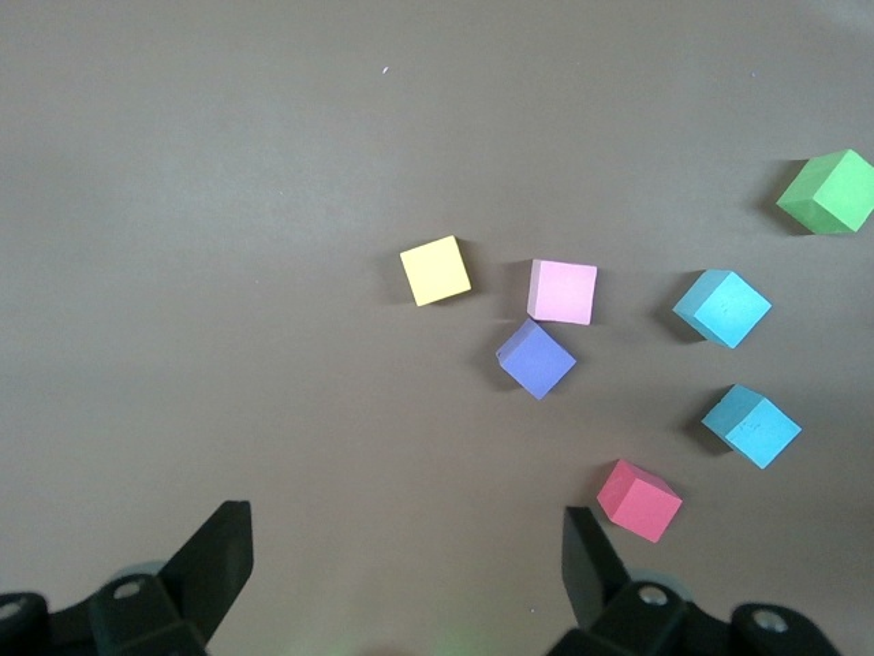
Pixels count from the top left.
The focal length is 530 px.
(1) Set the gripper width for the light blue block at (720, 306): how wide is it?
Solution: 7.8 cm
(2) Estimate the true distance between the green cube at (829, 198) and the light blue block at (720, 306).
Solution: 15.2 cm
